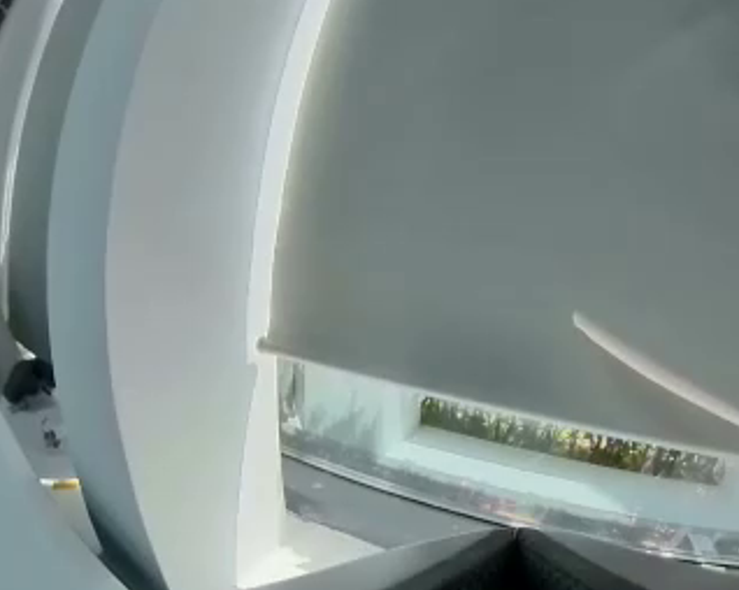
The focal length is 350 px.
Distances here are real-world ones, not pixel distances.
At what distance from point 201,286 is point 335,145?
193mm

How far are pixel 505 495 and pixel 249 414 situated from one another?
42.8cm

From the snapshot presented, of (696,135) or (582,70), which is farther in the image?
(582,70)

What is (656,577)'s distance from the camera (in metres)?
0.044

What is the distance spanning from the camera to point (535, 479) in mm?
584

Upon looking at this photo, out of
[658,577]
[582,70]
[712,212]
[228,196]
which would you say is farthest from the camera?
[228,196]

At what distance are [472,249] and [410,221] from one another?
66 mm

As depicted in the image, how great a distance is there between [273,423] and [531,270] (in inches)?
15.36

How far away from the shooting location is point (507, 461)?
2.253ft

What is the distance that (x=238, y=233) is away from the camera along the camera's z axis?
40.6cm

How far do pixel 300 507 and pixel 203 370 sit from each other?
326 mm

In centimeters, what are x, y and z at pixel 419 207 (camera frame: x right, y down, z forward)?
(4.2, -7.9, 32.2)

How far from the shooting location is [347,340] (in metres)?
0.363

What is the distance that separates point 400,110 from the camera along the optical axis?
337 mm

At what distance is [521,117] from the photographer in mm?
273

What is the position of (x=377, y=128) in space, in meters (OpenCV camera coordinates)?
(0.001, -0.162, 0.350)

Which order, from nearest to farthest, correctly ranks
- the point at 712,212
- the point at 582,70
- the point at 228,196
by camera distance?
the point at 712,212 < the point at 582,70 < the point at 228,196

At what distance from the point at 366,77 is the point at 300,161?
0.358 feet

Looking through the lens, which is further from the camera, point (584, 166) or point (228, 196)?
point (228, 196)

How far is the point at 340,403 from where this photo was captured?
773 millimetres

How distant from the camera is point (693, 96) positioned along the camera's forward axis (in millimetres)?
194

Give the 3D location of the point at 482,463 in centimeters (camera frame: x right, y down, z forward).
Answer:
(22.8, 37.1, 68.7)

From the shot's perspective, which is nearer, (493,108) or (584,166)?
(584,166)
